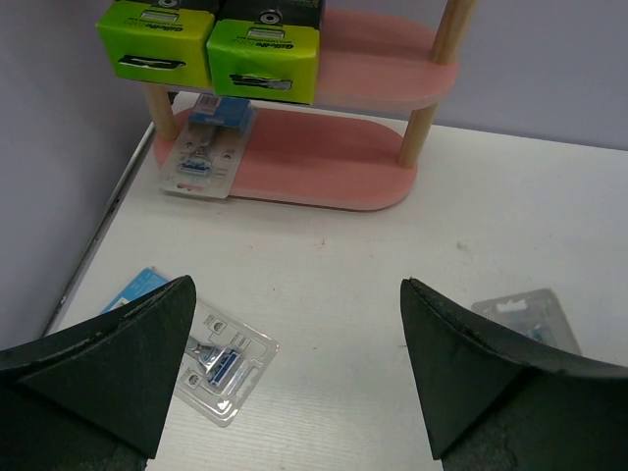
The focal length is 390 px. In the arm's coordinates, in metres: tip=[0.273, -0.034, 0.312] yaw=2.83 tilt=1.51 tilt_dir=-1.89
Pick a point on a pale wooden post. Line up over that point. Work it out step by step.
Pale wooden post: at (445, 56)
Going straight down, the gripper lands at: (286, 427)
Offset right in the picture ≈ 0.158 m
Offset up in the picture ≈ 0.346 m
Picture right, in the arm's axes = (cos(yaw), sin(yaw)) = (cos(2.83), sin(2.83)) = (-0.952, 0.307)
Picture up, in the arm's axes = (-sin(yaw), cos(yaw)) = (-0.307, -0.952)
Move = offset right × picture right + offset up × picture up = 0.158 × (-0.952, 0.307) + 0.346 × (-0.307, -0.952) = (-0.257, -0.281) m
Goal = tip + move = (0.273, -0.034) + (-0.257, -0.281) = (0.016, -0.315) m
Distance to move = √((-0.257)² + (-0.281)²) = 0.381 m
Lined up to begin with (within 0.02 m)? 0.381 ≥ 0.02, so no
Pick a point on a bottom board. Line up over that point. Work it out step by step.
Bottom board: at (310, 159)
Going straight down, the gripper lands at: (286, 427)
Offset right in the picture ≈ 0.017 m
Offset up in the picture ≈ 0.354 m
Picture right, in the arm's axes = (cos(yaw), sin(yaw)) = (cos(2.83), sin(2.83)) = (-0.952, 0.307)
Picture up, in the arm's axes = (-sin(yaw), cos(yaw)) = (-0.307, -0.952)
Move = offset right × picture right + offset up × picture up = 0.017 × (-0.952, 0.307) + 0.354 × (-0.307, -0.952) = (-0.125, -0.332) m
Goal = tip + move = (0.273, -0.034) + (-0.125, -0.332) = (0.148, -0.366) m
Distance to move = √((-0.125)² + (-0.332)²) = 0.355 m
Lined up to begin with (within 0.02 m)? 0.355 ≥ 0.02, so no
